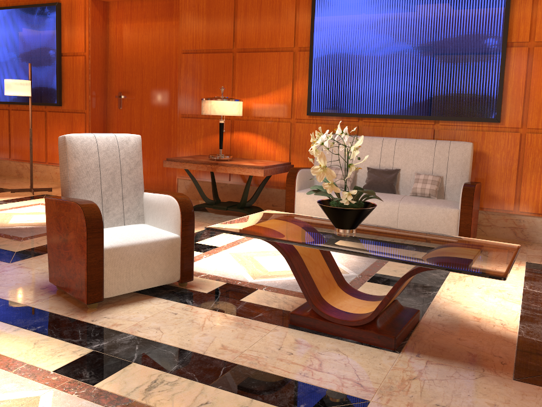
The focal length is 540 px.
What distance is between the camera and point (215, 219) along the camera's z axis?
5721 mm

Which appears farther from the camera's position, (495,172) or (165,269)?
(495,172)

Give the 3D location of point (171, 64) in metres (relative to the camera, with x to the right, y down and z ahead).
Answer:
(-1.36, -1.89, 7.21)

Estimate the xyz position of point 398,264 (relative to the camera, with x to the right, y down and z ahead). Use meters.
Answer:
(1.00, 0.47, 4.25)

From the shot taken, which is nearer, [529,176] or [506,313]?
[506,313]

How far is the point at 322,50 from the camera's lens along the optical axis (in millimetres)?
5796

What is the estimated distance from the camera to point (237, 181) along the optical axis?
6.55m

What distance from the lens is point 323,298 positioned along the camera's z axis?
2.98m

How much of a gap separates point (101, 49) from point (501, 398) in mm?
6966

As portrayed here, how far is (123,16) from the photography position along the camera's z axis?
746cm

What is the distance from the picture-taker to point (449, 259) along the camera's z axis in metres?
2.52

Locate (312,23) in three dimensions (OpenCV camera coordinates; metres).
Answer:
(0.46, -1.97, 5.80)

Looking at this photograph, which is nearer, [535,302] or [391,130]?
[535,302]

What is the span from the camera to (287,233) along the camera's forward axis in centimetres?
293

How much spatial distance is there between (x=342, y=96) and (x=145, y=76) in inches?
122

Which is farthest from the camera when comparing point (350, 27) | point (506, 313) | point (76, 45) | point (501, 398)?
point (76, 45)

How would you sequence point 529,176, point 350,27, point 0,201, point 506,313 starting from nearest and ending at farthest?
point 506,313, point 529,176, point 350,27, point 0,201

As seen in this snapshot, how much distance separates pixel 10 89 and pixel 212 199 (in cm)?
280

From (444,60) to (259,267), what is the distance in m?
2.88

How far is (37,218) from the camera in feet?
17.8

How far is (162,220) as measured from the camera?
3509mm

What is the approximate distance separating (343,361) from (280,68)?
13.9 feet

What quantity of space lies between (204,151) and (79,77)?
2.33 m
